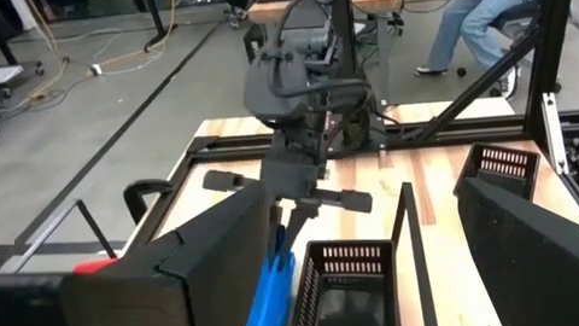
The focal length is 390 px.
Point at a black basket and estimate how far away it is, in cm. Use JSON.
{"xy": [345, 310], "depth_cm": 48.7}
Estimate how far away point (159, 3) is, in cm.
488.3
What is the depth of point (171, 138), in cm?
263.9
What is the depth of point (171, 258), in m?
0.063
